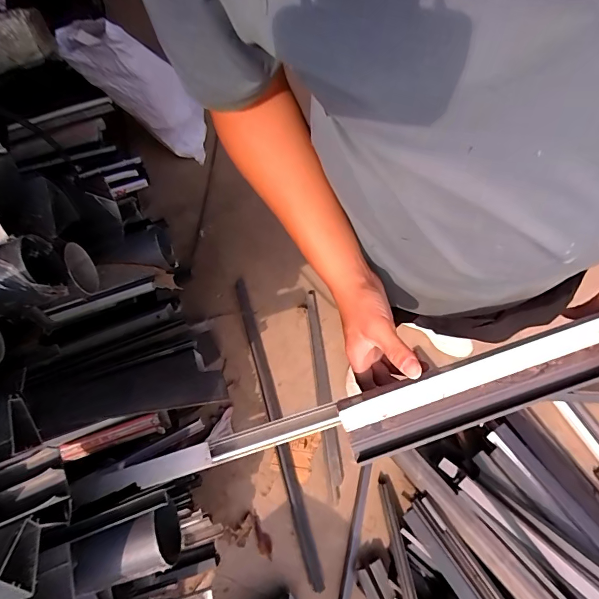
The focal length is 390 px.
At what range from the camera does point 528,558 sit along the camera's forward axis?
1.02 m

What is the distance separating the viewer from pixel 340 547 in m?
1.22

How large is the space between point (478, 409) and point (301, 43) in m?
0.38

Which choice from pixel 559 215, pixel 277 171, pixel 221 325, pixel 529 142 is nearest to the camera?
pixel 529 142

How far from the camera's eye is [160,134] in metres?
1.67

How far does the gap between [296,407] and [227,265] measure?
0.62 metres

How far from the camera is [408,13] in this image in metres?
0.18

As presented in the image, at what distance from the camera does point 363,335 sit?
0.43 meters

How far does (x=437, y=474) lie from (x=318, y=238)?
3.139ft

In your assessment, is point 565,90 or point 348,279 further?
point 348,279

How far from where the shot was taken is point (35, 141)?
1.29 m

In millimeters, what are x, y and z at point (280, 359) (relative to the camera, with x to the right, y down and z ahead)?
(-69, 216, 1423)

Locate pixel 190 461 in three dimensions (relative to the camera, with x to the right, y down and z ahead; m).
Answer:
(-0.120, 0.179, 0.435)

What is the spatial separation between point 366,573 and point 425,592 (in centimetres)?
16.9

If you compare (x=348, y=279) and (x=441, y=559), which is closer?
(x=348, y=279)

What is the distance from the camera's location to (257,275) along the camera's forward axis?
1.55m

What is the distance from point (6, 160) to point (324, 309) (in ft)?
3.98

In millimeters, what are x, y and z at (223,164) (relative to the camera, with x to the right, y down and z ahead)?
(-344, -606, 1771)

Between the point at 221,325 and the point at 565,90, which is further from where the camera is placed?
the point at 221,325

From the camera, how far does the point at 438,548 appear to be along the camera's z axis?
1.09 meters

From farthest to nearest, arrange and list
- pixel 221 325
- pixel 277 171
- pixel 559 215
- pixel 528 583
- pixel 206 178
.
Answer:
1. pixel 206 178
2. pixel 221 325
3. pixel 528 583
4. pixel 277 171
5. pixel 559 215

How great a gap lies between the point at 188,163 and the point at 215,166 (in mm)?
121

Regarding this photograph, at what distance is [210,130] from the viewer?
182.1 centimetres
